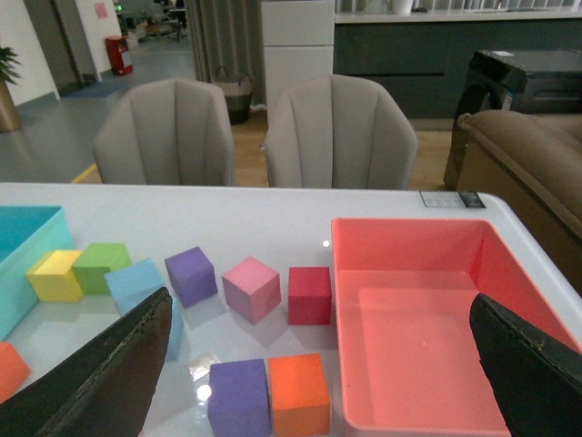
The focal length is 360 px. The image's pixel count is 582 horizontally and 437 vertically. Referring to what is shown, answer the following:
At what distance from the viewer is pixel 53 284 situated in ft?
1.843

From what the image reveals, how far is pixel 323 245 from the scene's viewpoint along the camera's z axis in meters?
0.700

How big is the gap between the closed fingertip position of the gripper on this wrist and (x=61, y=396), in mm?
62

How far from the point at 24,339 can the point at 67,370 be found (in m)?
0.590

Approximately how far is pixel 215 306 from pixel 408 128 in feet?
2.387

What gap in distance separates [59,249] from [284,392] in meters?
0.461

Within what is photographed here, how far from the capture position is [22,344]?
51.4cm

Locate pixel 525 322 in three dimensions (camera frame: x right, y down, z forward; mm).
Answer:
(55, 24, 85)

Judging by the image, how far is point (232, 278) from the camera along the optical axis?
1.761 feet

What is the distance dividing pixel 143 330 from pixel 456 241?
0.590 metres

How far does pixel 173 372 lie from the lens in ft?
1.570

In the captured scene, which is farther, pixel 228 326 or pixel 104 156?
pixel 104 156

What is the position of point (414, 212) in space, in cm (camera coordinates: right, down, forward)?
(27.4, -2.3, 80.6)

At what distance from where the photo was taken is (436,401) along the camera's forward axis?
429mm

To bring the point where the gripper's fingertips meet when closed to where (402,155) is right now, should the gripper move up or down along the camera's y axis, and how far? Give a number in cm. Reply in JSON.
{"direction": "up", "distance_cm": 21.2}

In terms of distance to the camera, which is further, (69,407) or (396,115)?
(396,115)

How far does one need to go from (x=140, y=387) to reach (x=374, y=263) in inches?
22.32

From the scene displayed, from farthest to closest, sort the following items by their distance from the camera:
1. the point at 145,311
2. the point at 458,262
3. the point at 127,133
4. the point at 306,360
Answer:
the point at 127,133 → the point at 458,262 → the point at 306,360 → the point at 145,311

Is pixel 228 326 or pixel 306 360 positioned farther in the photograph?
pixel 228 326

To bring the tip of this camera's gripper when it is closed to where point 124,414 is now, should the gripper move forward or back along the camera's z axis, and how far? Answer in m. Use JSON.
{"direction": "back", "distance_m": 0.023}

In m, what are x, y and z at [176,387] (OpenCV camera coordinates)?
(-0.147, 0.210, 0.460)

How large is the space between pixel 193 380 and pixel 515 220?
2.322 ft

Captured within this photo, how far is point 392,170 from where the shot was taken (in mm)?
1042

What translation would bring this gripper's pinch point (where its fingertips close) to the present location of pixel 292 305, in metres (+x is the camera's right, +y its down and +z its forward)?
(-0.006, 0.095, 0.415)

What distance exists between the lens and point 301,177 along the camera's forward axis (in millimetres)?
1071

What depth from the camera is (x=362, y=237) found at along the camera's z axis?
1.951 feet

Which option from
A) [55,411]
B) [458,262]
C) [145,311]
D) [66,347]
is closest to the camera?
[55,411]
